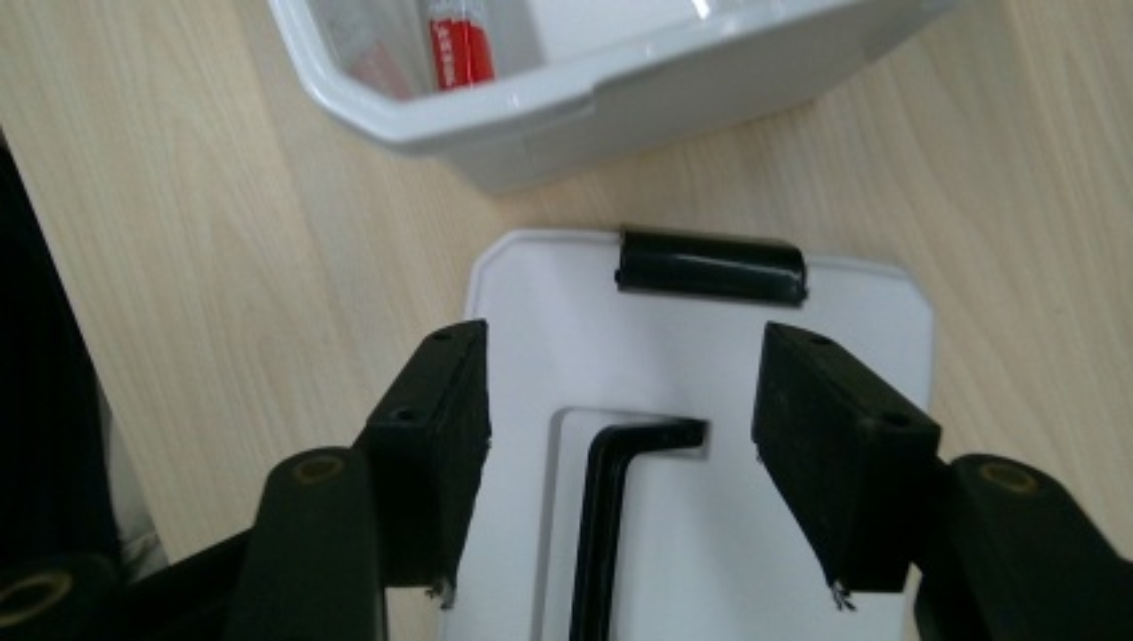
The true length of the clip, not its pixel size, is 0.070 m.
A grasp on the clip requires a jaw opening of about 0.023 m.
The camera sees the clip at a depth of 0.213 m.
The actual distance between the clip at (709, 263) and the handle at (607, 522) is close to 0.100 m.
